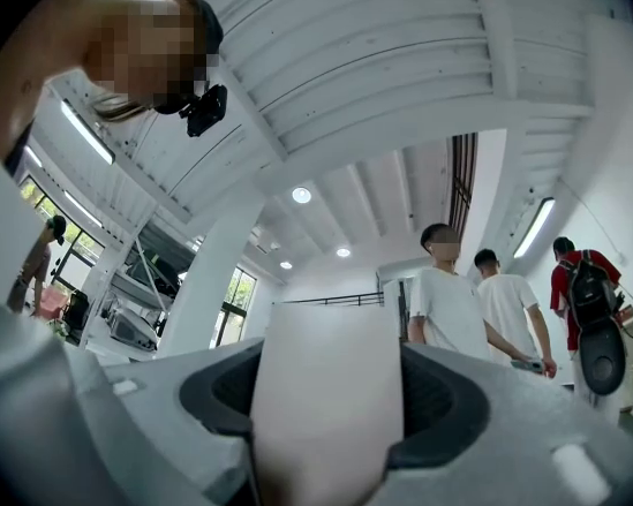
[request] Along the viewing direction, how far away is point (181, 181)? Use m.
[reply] 1.980 meters
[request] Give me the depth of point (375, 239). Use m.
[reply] 7.915 meters
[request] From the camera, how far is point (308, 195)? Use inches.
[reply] 186.2 inches
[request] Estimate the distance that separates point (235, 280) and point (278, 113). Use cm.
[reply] 776.8 centimeters
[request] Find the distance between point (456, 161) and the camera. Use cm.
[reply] 214.5 centimeters
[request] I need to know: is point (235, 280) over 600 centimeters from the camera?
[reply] Yes
